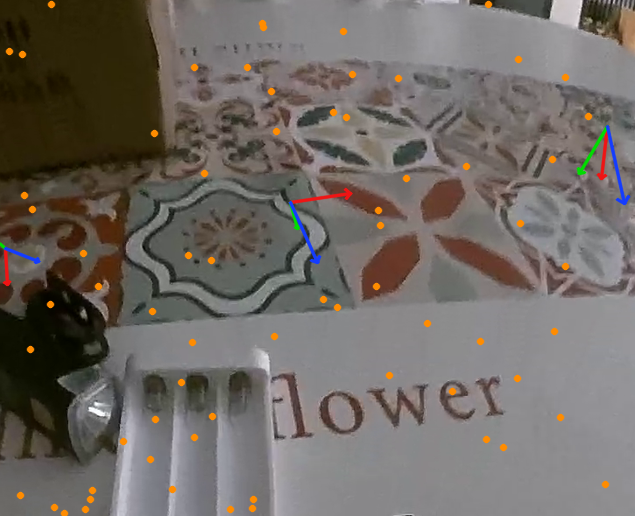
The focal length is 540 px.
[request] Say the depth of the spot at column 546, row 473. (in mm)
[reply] 162 millimetres
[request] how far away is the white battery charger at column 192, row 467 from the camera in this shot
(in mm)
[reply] 145 millimetres
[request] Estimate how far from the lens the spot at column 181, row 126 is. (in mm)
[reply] 321 millimetres
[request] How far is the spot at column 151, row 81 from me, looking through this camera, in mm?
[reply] 258 millimetres
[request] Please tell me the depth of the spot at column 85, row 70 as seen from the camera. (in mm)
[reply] 244 millimetres
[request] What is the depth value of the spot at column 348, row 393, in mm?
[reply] 178 millimetres
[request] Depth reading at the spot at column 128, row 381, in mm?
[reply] 159 millimetres
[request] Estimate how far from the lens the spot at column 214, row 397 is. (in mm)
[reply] 163 millimetres
